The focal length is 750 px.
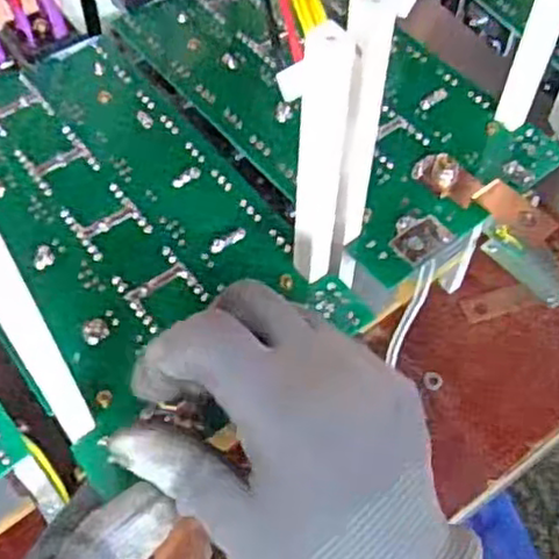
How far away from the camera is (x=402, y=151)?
1.221 ft

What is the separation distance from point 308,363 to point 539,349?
29.9cm

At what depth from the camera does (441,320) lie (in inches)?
20.18

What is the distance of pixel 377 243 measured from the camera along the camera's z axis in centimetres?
34.0

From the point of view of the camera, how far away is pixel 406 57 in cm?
40.8

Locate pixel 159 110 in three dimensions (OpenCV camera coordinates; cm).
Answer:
(-6.2, -8.8, 38.8)

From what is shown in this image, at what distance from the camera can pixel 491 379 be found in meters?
0.49

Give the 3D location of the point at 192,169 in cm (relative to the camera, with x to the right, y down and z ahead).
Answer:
(-4.2, -5.4, 36.5)

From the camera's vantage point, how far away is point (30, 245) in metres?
0.34

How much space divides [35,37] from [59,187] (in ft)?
0.34

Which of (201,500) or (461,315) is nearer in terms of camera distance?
(201,500)

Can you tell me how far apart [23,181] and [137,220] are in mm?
60

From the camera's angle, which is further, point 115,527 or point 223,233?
point 223,233

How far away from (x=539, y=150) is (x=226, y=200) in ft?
0.53

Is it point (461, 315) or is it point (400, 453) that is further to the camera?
point (461, 315)

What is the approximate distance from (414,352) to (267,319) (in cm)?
26.8

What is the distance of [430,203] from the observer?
0.35 metres

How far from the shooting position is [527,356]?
0.49 m

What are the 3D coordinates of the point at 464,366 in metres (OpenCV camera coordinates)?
(0.123, 0.058, 0.494)

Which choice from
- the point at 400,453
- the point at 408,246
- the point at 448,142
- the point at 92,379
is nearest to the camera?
the point at 400,453

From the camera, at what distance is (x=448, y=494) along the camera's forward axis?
45.4 centimetres

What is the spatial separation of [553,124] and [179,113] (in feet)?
0.73

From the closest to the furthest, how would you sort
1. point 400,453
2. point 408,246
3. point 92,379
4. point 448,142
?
1. point 400,453
2. point 92,379
3. point 408,246
4. point 448,142
